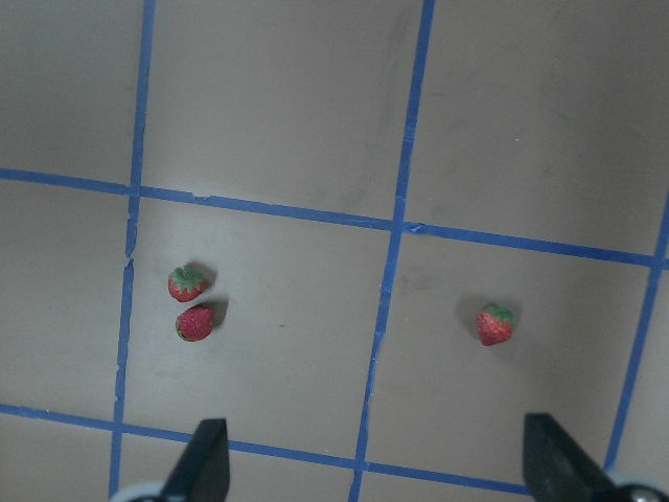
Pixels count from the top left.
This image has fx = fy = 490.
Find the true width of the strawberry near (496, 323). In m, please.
0.033
